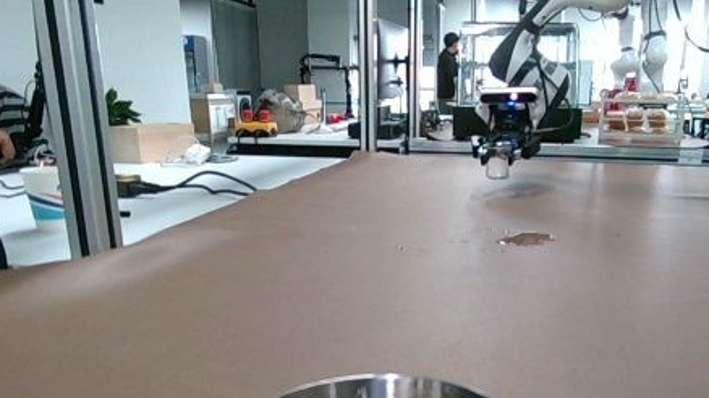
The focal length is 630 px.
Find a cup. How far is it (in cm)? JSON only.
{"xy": [39, 178], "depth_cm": 85.9}
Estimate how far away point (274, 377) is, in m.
0.426
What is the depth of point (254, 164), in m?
1.663
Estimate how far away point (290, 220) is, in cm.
93.1
